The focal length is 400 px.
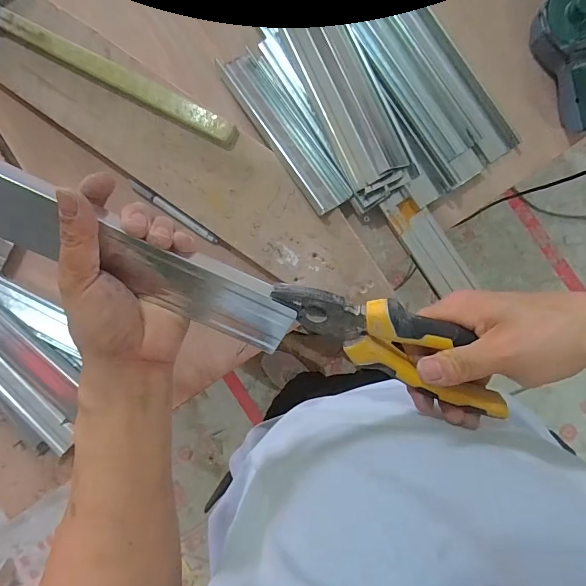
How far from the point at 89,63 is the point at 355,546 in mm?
587

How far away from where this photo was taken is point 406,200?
492 mm

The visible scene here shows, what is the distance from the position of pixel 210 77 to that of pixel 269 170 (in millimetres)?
157

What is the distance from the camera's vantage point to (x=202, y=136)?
49.4 centimetres

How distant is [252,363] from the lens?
1270 mm

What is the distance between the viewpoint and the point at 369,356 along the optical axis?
0.284m

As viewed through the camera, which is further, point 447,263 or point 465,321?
point 447,263

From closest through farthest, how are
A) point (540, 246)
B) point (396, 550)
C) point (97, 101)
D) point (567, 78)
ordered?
1. point (396, 550)
2. point (567, 78)
3. point (97, 101)
4. point (540, 246)

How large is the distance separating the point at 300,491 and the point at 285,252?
0.960 ft

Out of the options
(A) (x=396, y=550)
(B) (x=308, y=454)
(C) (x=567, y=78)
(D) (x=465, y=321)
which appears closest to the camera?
(A) (x=396, y=550)

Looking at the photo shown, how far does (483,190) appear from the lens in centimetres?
49.6

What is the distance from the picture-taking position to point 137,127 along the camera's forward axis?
509 millimetres

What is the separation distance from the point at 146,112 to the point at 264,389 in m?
0.924

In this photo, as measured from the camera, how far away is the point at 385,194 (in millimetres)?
482

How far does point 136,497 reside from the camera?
272 mm

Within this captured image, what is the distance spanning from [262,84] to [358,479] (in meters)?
0.476

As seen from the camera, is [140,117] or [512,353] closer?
[512,353]

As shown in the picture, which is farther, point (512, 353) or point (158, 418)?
point (158, 418)

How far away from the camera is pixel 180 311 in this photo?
0.291 m

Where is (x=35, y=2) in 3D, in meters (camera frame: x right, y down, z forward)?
(-0.333, -0.375, 0.513)

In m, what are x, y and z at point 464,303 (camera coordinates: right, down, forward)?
(0.119, 0.007, 0.275)

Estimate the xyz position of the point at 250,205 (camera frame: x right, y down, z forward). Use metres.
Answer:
(-0.054, -0.110, 0.502)

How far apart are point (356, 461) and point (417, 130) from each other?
0.390 metres
